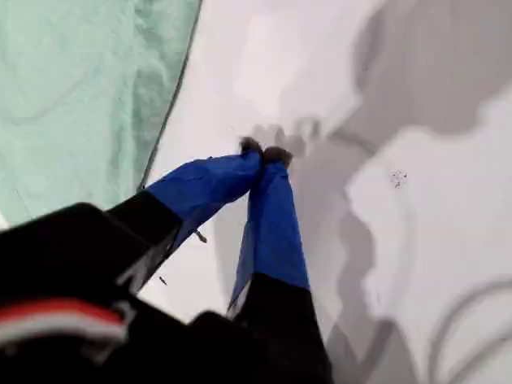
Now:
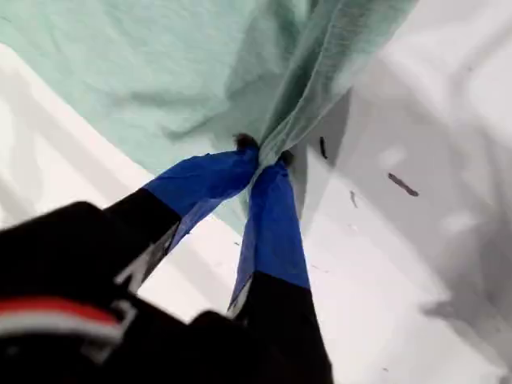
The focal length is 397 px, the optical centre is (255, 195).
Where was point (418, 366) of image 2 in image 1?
out of view
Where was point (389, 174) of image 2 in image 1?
hidden
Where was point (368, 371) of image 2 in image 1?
out of view
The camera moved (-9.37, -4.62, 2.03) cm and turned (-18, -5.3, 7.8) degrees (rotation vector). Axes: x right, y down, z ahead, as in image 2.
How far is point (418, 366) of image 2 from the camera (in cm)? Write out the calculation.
Same point in image 1: out of view, so can't triangulate
Depth by eye ~ 24.0 cm
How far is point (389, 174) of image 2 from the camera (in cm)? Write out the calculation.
Same point in image 1: hidden, so can't triangulate
Depth by eye ~ 19.8 cm
